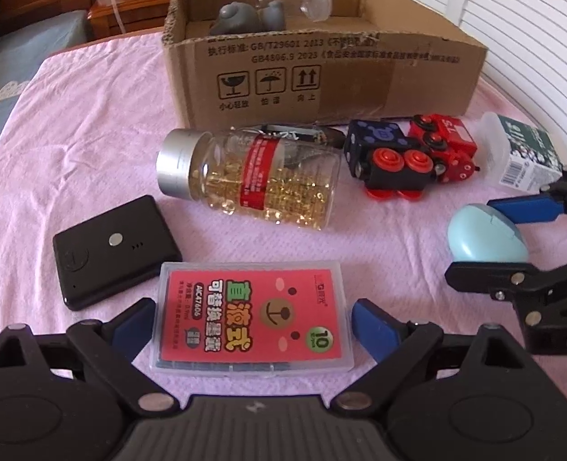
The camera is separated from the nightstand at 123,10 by 66.3 cm.
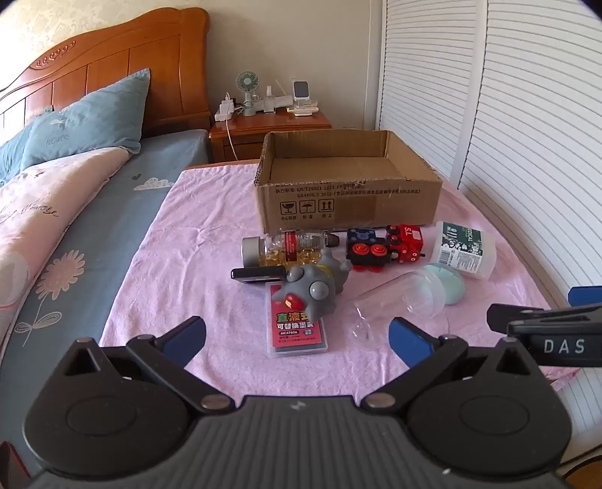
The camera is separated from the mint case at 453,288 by 27.3 cm.
